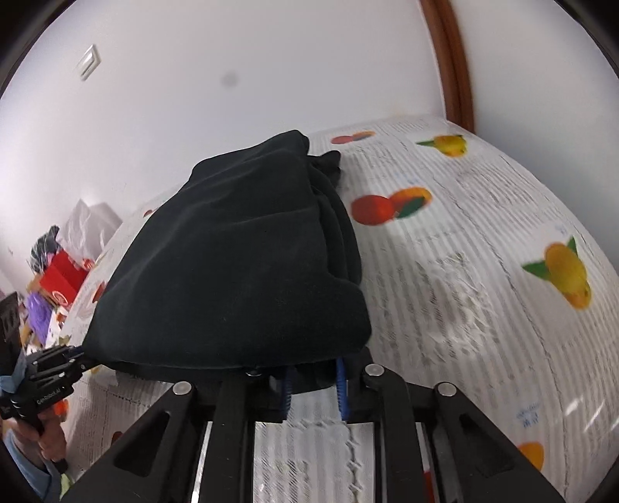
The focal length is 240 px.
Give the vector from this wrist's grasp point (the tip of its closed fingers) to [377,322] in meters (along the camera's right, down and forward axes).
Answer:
(0.038, 0.000, 0.014)

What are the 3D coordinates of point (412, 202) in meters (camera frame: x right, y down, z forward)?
(0.094, -0.058, 0.211)

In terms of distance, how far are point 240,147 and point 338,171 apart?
326mm

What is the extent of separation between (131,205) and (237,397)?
77.8 centimetres

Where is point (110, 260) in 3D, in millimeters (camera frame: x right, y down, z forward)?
(-438, -6, 379)

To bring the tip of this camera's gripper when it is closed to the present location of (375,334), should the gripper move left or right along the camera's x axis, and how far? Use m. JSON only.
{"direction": "right", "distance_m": 0.036}

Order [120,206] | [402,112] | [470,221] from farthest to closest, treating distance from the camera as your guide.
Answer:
[120,206] > [402,112] > [470,221]

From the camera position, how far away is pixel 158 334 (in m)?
0.100

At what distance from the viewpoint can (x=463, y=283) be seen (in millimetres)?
141

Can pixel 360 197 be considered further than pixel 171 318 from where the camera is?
Yes

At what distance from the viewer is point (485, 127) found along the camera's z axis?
0.329 metres

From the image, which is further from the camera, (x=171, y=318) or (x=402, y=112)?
(x=402, y=112)

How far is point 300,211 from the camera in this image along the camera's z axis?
0.479 feet

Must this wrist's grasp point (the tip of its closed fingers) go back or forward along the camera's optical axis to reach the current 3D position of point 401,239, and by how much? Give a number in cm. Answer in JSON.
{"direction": "forward", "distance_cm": 5.5}

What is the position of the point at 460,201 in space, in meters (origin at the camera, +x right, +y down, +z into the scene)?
(0.141, -0.060, 0.194)

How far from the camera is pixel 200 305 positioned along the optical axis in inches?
4.10

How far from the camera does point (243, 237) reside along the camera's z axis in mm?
129

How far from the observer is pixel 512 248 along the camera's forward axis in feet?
0.467

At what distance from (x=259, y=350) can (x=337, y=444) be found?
7.3 cm

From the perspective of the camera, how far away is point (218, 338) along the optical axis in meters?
0.091

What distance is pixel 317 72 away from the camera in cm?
37.3

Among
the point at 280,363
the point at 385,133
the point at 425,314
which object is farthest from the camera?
the point at 385,133

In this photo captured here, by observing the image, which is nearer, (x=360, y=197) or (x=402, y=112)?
(x=360, y=197)

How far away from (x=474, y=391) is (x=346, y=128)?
1.600 feet

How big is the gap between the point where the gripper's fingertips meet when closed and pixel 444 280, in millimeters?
93

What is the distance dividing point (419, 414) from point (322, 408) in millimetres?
69

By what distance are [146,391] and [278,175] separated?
0.217 metres
